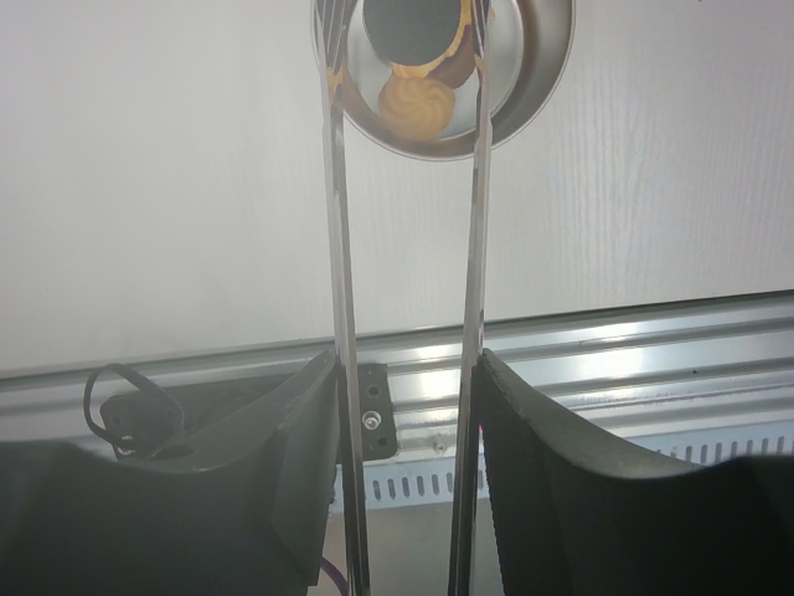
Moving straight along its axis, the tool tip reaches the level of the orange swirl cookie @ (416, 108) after sixteen centimetres.
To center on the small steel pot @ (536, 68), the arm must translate right.
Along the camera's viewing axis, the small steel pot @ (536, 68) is twenty-five centimetres out.
